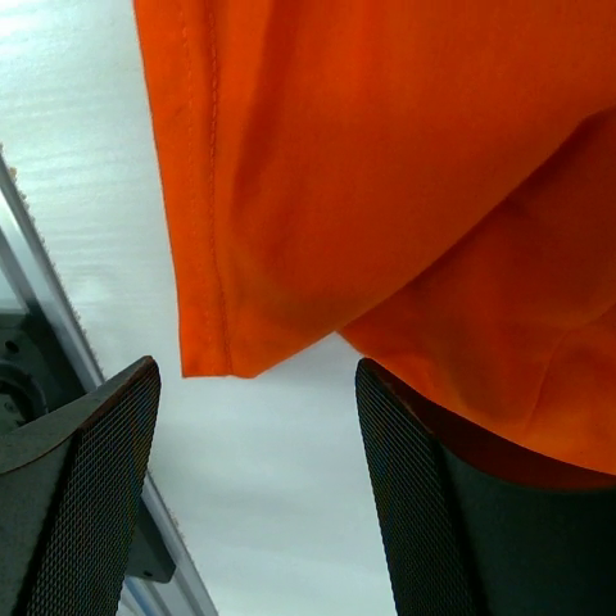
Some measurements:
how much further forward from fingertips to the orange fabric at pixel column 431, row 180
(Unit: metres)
0.010 m
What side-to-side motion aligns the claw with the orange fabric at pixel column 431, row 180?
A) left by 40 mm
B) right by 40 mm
B) right by 40 mm
